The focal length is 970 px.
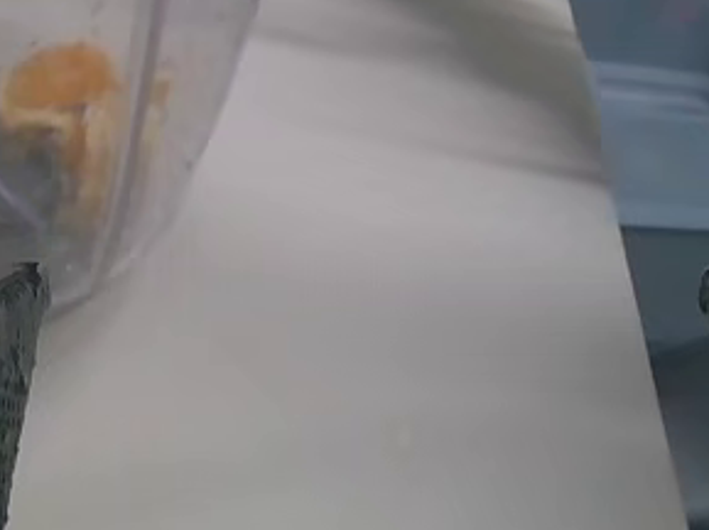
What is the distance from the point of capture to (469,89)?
35.0 cm

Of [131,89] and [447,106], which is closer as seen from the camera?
[131,89]

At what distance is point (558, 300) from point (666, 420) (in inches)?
1.88

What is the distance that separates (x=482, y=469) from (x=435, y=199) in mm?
93

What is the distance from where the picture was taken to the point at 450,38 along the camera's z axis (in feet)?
1.199

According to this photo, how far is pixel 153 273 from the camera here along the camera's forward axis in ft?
0.866

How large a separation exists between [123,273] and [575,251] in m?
0.145

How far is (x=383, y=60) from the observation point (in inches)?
13.65

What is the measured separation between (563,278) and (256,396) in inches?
4.38

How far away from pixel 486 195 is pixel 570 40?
103mm

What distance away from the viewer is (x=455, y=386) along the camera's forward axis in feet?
0.891

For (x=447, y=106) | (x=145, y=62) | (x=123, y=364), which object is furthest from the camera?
(x=447, y=106)

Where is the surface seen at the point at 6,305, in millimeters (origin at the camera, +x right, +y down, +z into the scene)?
(-32, 4, 86)

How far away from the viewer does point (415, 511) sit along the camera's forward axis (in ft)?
0.804

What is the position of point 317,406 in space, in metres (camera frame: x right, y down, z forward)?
(-0.010, 0.037, 0.255)

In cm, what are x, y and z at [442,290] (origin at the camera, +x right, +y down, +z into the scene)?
(2.5, 0.7, 29.1)

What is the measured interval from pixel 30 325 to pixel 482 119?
267mm

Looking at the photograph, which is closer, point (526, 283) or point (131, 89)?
point (131, 89)

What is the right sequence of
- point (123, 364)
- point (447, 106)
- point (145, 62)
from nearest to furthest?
point (145, 62), point (123, 364), point (447, 106)

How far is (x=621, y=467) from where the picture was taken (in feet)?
0.892

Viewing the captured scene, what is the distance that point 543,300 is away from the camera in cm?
30.0

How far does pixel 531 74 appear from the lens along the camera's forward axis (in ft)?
1.202
